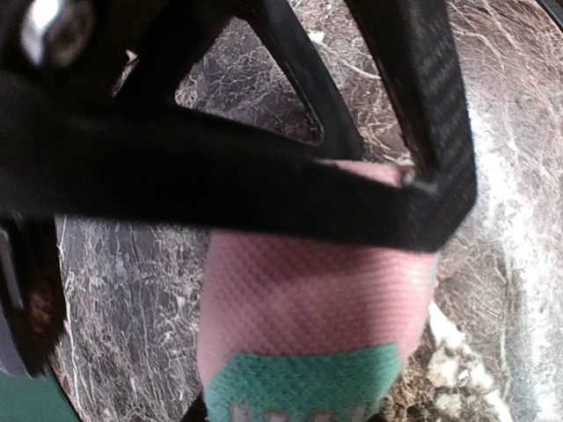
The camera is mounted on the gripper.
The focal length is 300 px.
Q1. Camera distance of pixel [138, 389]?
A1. 140mm

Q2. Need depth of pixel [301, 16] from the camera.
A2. 122mm

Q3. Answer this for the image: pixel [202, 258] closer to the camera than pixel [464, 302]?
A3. No

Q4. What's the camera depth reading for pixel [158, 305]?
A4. 138mm

